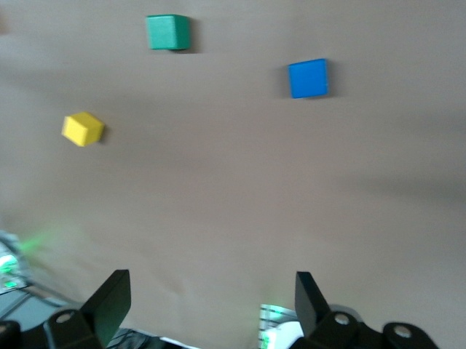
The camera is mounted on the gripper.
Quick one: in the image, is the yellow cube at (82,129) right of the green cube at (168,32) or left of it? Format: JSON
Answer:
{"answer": "left"}
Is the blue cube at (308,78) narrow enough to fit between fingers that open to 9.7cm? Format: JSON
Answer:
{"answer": true}
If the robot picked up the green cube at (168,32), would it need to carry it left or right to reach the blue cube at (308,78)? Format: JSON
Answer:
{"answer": "right"}
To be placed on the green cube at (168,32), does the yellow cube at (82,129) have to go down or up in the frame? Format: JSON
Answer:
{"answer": "up"}
